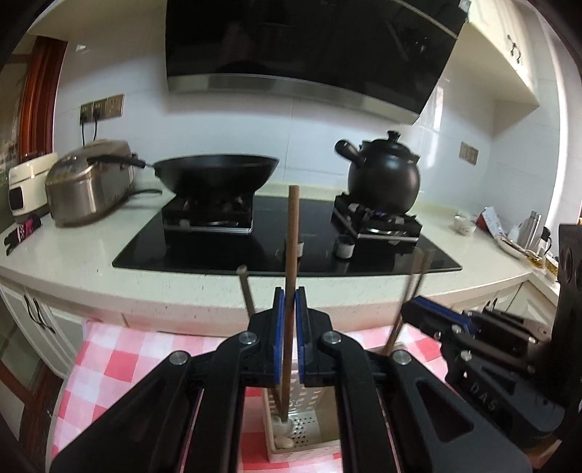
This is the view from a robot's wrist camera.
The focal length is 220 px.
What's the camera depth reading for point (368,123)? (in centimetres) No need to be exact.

77 cm

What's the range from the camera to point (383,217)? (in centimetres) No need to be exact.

57 cm

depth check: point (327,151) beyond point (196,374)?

yes

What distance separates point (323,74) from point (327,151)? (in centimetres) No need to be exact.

31 cm

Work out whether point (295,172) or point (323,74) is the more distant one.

point (295,172)

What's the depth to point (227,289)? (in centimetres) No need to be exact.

33 cm

